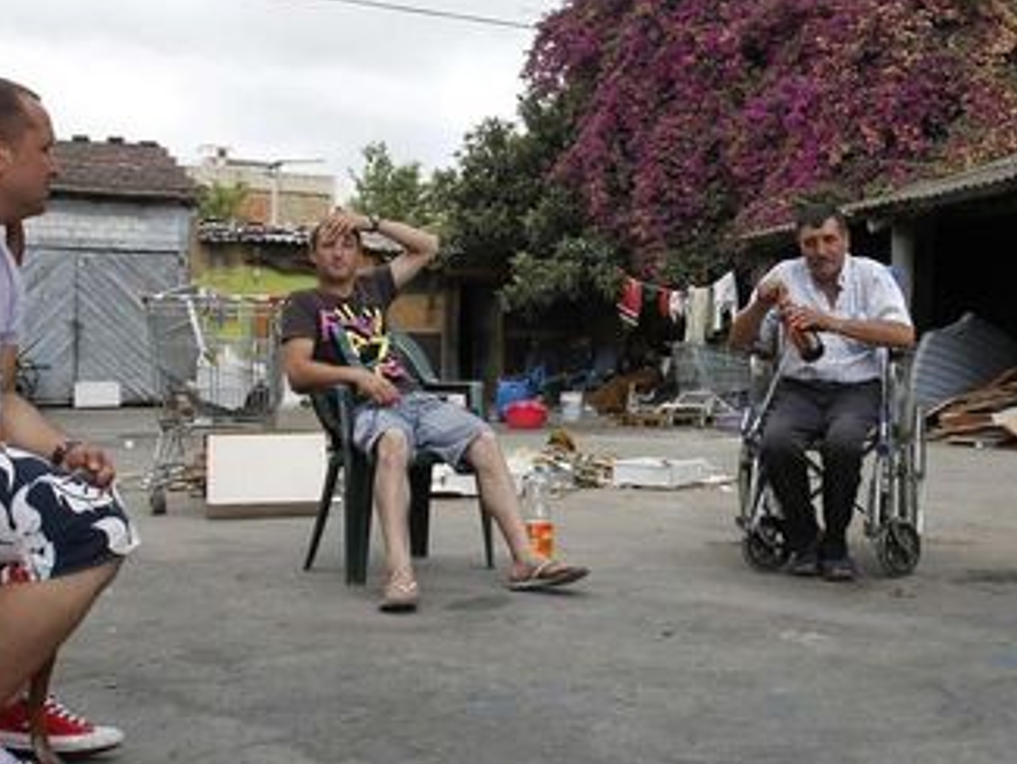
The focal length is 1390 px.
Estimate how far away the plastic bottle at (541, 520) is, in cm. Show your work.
Endpoints: (532, 472), (546, 560)
Actual size ≈ 34.1 cm
Size in pixels = √((546 − 532)² + (560 − 472)²) = 89 px
Depth = focal length × actual size ÷ size in pixels = 1390 × 34.1 ÷ 89 = 532.6 cm
